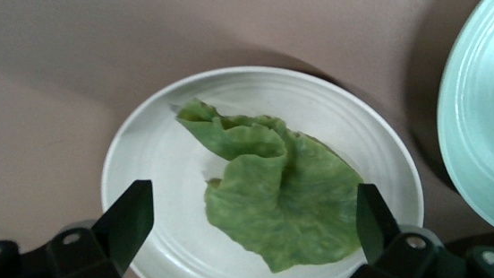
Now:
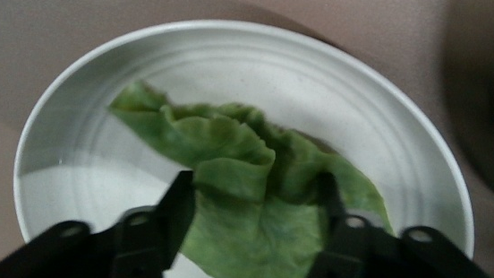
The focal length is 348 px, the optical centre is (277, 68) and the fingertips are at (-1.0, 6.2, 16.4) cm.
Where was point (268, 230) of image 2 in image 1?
[284, 206]
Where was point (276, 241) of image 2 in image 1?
[288, 214]
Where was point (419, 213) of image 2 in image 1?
[389, 194]
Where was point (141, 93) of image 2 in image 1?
[198, 108]
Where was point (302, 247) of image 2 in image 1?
[306, 220]
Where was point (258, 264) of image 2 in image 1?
[273, 230]
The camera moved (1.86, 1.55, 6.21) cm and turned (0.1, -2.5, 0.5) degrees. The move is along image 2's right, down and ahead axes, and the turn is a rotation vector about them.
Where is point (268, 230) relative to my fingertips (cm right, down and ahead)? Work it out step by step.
In image 1: (284, 206)
Lens distortion: small
Corrected for the turn = (284, 206) rotated by (-0.1, 2.5, -0.5) degrees = (300, 207)
Parallax in x = 300 − 268 = 32 px
Pixels from centre = 300 − 277 = 23 px
Depth = (focal length × move right − pixels from centre × move ahead) / parallax = (348 × 1.86 − 23 × 6.21) / 32 = (647.28 − 142.83) / 32 = 504.45 / 32 = 15.8 cm
Right of the camera = (x − centre x) × depth / focal length = (268 − 277) × 15.8 / 348 = -0.4 cm
Down from the camera = (y − centre y) × depth / focal length = (230 − 68) × 15.8 / 348 = 7.4 cm
Offset = (right, down, depth) − fingertips = (-0.4, 7.4, 15.8) − (-1.0, 6.2, 16.4) = (0.6, 1.2, -0.6) cm
Would closing now pinch that exact spot? maybe
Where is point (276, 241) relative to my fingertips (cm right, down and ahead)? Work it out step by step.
In image 1: (288, 214)
Lens distortion: small
Corrected for the turn = (288, 214) rotated by (-0.1, 2.5, -0.5) degrees = (305, 215)
Parallax in x = 305 − 276 = 29 px
Pixels from centre = 305 − 277 = 28 px
Depth = (focal length × move right − pixels from centre × move ahead) / parallax = (348 × 1.86 − 28 × 6.21) / 29 = (647.28 − 173.88) / 29 = 473.4 / 29 = 16.3 cm
Right of the camera = (x − centre x) × depth / focal length = (276 − 277) × 16.3 / 348 = 0.0 cm
Down from the camera = (y − centre y) × depth / focal length = (241 − 68) × 16.3 / 348 = 8.1 cm
Offset = (right, down, depth) − fingertips = (0.0, 8.1, 16.3) − (-1.0, 6.2, 16.4) = (1.0, 1.9, -0.1) cm
Would closing now pinch that exact spot? no
